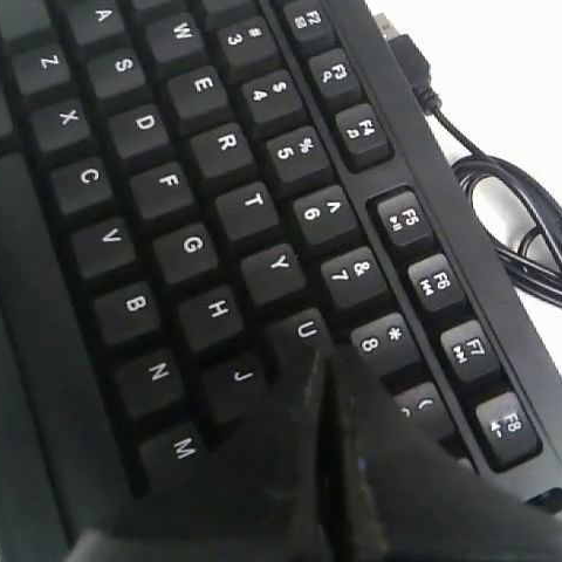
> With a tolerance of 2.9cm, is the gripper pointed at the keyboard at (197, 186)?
no
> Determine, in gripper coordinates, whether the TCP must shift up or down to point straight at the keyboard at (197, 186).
up
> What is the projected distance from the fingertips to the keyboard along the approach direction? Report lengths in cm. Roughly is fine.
5cm
